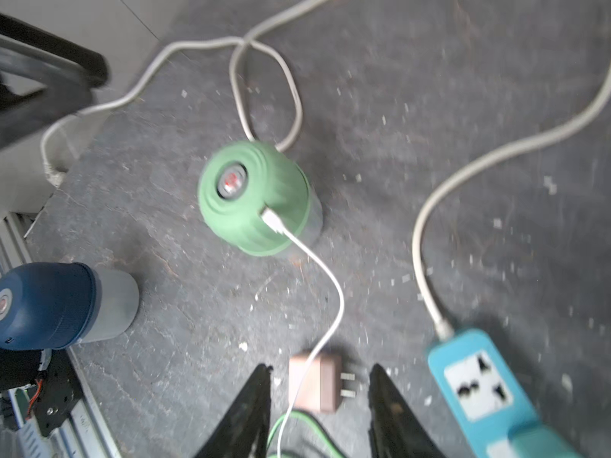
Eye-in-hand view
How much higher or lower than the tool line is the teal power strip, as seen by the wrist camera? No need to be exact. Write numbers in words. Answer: Ten centimetres down.
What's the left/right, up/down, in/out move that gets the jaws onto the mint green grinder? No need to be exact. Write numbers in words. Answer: Six centimetres left, then three centimetres up, then thirteen centimetres forward.
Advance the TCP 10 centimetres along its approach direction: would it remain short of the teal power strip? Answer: No.
